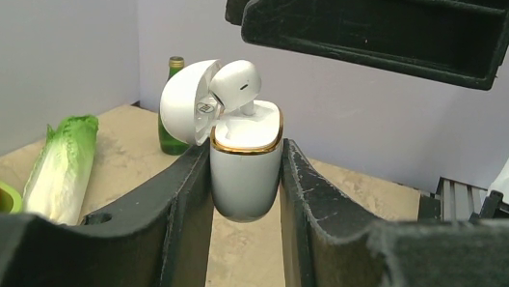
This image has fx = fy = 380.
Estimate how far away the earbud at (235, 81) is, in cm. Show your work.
Actual size: about 1.7 cm
Edges: (231, 110), (239, 60)
Size in the image = sqrt((239 - 231)^2 + (110 - 60)^2) = 51 px
Distance from the camera = focal length * actual size / size in the image = 380 * 1.7 / 51 = 12.7 cm
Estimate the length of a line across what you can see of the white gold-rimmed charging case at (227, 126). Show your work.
Actual size: about 5.1 cm
Edges: (189, 66), (274, 200)
Size in the image = sqrt((274 - 189)^2 + (200 - 66)^2) = 159 px
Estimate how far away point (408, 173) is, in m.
0.737
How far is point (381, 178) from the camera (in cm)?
76.2
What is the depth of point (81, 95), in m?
0.806
